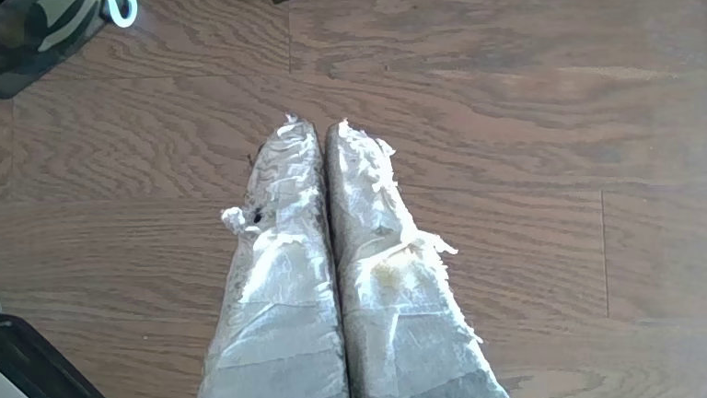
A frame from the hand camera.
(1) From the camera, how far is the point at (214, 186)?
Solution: About 614mm
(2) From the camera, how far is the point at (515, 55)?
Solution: About 650mm
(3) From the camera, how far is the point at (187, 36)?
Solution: About 621mm
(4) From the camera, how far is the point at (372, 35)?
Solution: About 639mm
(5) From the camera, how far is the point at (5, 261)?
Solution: About 589mm
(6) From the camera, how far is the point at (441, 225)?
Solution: About 631mm
